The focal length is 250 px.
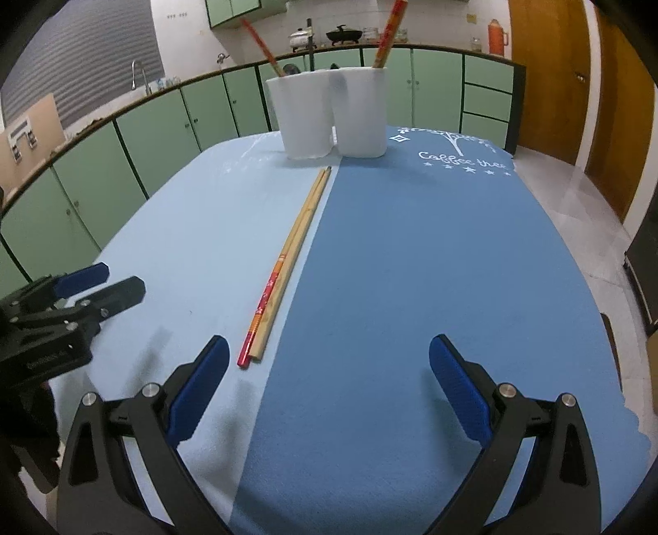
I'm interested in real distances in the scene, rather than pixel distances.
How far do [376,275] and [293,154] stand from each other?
0.240 metres

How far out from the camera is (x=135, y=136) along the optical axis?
951 mm

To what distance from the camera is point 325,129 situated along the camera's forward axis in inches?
11.66

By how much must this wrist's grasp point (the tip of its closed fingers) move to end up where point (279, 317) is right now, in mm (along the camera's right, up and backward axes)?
(-33, 5, -26)

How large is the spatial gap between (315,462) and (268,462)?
2.4 centimetres

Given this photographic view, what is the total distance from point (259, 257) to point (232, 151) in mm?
318

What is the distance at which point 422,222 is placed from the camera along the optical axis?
20.3cm

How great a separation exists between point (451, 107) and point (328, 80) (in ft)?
5.623

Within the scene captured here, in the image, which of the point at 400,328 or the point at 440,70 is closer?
the point at 400,328

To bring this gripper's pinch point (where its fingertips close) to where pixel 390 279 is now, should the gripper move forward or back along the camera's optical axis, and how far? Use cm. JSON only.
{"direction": "forward", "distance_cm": 3.7}

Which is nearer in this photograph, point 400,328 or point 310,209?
point 400,328

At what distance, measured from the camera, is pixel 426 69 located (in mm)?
1238

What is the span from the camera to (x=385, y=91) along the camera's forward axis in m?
0.243

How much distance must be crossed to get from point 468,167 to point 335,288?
25.1cm

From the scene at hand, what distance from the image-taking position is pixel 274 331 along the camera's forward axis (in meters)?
0.149

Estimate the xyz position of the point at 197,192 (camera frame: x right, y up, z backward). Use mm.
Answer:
(-185, 107, -307)

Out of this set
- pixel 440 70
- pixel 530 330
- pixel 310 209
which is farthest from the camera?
pixel 440 70

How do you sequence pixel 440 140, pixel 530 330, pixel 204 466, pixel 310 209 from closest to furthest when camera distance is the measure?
1. pixel 204 466
2. pixel 530 330
3. pixel 310 209
4. pixel 440 140

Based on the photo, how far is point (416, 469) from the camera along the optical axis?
0.280 ft

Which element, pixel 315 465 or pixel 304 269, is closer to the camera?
pixel 315 465

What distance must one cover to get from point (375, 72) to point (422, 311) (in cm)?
25.8

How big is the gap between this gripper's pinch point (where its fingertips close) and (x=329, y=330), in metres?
0.016

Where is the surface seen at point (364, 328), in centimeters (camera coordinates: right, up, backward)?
(2.1, -3.5, -14.3)

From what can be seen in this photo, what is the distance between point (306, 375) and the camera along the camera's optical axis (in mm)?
127

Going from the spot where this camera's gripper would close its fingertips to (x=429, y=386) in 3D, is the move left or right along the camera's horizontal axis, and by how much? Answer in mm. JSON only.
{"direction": "right", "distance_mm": 51}

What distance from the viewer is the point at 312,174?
11.33 inches

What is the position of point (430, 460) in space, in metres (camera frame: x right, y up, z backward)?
(0.048, -0.091, -0.087)
